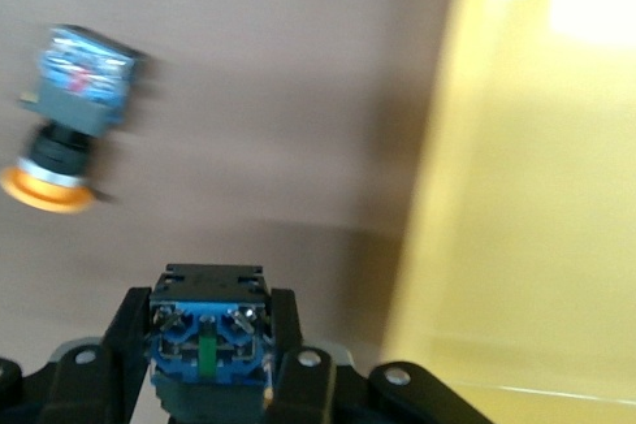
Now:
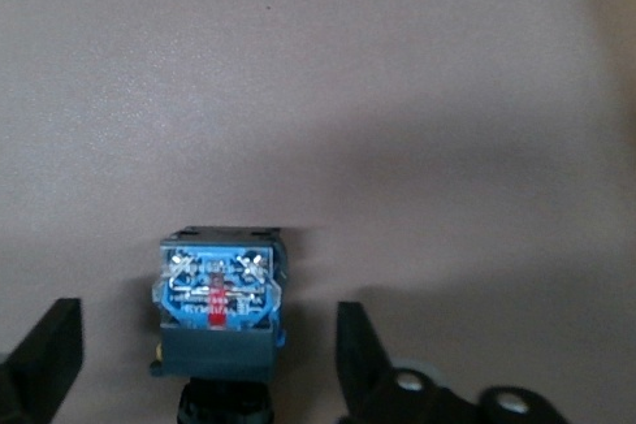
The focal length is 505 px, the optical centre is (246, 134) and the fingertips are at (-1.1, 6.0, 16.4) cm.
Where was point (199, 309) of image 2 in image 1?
[67, 77]
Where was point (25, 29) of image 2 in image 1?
out of view
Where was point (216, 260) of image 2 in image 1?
[91, 52]
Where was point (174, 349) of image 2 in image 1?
[40, 96]
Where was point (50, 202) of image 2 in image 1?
out of view
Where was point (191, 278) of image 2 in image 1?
[69, 57]
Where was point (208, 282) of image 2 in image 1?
[79, 64]
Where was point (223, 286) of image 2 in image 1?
[88, 70]
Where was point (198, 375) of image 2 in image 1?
[53, 117]
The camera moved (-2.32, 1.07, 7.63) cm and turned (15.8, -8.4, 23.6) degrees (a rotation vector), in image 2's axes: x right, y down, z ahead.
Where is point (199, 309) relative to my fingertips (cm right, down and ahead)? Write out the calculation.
Match in image 1: (67, 77)
Lens distortion: small
With the camera's turn undone = (67, 77) rotated by (-15.8, 8.4, -23.6) degrees = (163, 274)
Parallax in x = 163 - 199 = -36 px
Pixels from centre = 163 - 246 = -83 px
Depth = (focal length · move right - pixels from centre · move ahead) / parallax = (505 · (-2.32) - (-83) · 7.63) / (-36) = (-1171.6 - (-633.29)) / (-36) = -538.31 / (-36) = 15.0 cm
Right of the camera = (x - centre x) · depth / focal length = (199 - 246) · 15.0 / 505 = -1.4 cm
Down from the camera = (y - centre y) · depth / focal length = (309 - 134) · 15.0 / 505 = 5.2 cm
From the fingertips = (right, down, depth) - fingertips = (-1.4, 5.2, 15.0) - (-1.1, 6.0, 16.4) = (-0.3, -0.8, -1.4) cm
Would closing now pinch that exact spot? yes
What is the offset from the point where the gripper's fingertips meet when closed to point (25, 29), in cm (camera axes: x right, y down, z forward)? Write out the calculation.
Match in image 1: out of view, so can't triangulate
Depth by eye ≈ 18.3 cm
Right of the camera = (x - centre x) · depth / focal length = (25 - 246) · 18.3 / 505 = -8.0 cm
Down from the camera = (y - centre y) · depth / focal length = (29 - 134) · 18.3 / 505 = -3.8 cm
From the fingertips = (right, down, depth) - fingertips = (-8.0, -3.8, 18.3) - (-1.1, 6.0, 16.4) = (-6.9, -9.8, 1.9) cm
Would closing now pinch that exact spot? no
